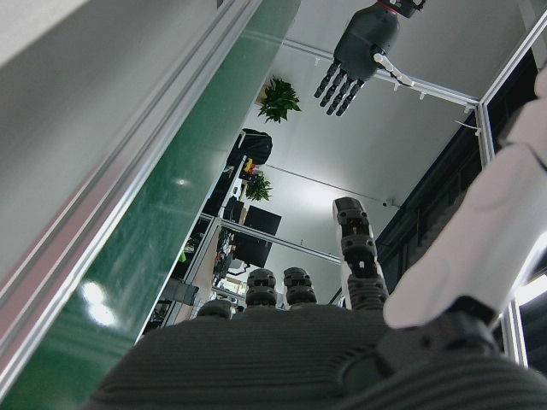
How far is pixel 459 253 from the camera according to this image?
0.093 m

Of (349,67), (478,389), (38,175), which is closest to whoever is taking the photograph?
(478,389)

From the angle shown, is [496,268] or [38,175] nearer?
[496,268]

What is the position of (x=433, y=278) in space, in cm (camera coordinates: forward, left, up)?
(9.3, -3.7, -1.7)

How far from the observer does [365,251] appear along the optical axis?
0.203m

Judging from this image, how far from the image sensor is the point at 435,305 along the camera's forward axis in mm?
91

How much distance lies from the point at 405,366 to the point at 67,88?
68.6 centimetres

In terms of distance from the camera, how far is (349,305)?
187 millimetres

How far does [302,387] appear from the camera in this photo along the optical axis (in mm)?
84

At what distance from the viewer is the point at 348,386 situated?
0.277 ft

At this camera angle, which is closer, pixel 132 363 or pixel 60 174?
pixel 132 363

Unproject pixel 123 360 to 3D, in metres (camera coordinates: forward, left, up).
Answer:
(0.096, 0.037, -0.037)

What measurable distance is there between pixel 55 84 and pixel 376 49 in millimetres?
655

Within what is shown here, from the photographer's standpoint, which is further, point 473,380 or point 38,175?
point 38,175

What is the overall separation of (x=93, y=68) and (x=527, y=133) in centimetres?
71.8

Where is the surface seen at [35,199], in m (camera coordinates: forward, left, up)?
(0.638, 0.386, 0.014)

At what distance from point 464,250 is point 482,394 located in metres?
0.033

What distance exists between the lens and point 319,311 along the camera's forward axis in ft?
0.365

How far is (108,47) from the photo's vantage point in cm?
69.4

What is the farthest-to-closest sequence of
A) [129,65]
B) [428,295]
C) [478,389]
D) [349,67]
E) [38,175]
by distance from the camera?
[349,67]
[129,65]
[38,175]
[428,295]
[478,389]

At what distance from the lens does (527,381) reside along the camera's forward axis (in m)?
0.071
